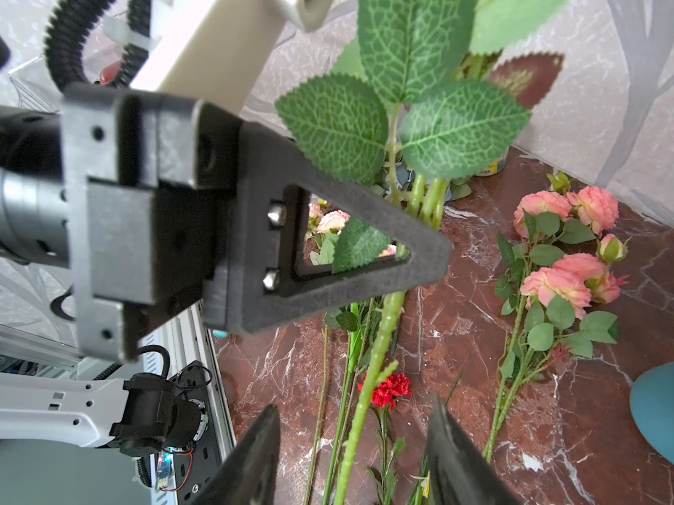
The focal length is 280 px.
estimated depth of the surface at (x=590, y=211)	39.3 centimetres
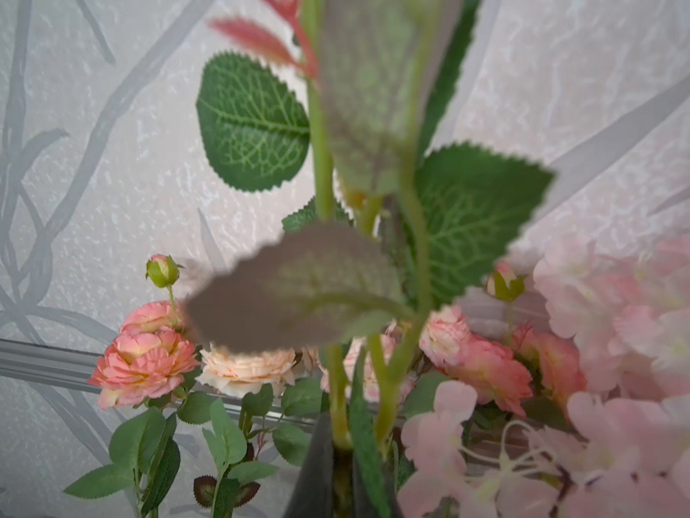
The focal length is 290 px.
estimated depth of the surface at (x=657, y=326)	13.1 centimetres
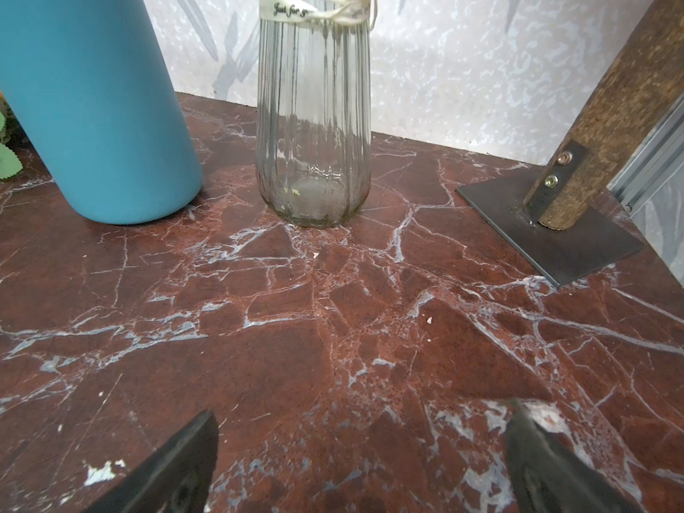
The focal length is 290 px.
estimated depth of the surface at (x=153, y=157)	21.9 centimetres
